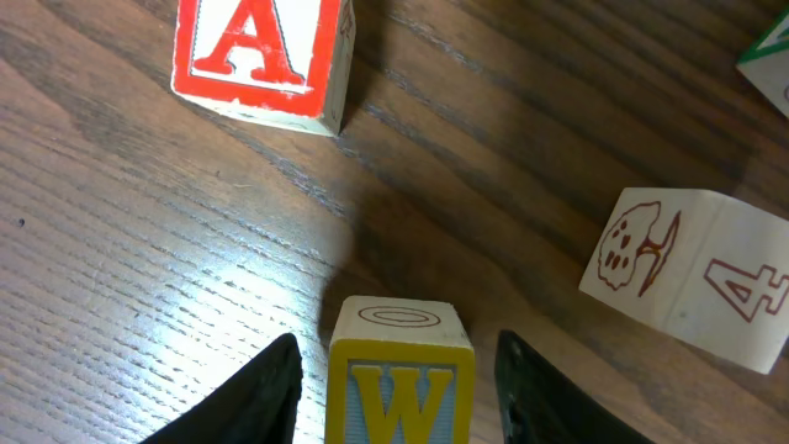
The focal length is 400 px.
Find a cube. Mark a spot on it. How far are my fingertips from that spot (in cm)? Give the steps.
Where the fingertips would meet: at (390, 367), depth ≈ 9.5 cm
Cube: at (401, 352), depth ≈ 8.1 cm
Ahead = object depth - fingertip depth = 8.1 - 9.5 = -1.4 cm
Right of the fingertips ≈ 0.2 cm
Down from the fingertips ≈ -0.8 cm
Straight-line distance = √(ahead² + right² + down²) = √((-1.4)² + 0.2² + (-0.8)²) = 1.6 cm
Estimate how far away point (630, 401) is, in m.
0.114
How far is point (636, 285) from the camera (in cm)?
8.8
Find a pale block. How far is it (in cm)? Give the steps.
Pixel: (699, 281)
Opposite edges: (673, 334), (732, 199)
Span in the image = √((732 - 673)² + (334 - 199)²) = 147 px
True span ≈ 3.0 cm
Distance from the camera = focal length · true span / span in the image = 400 · 3.0 / 147 = 8.2 cm
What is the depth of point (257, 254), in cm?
10.8
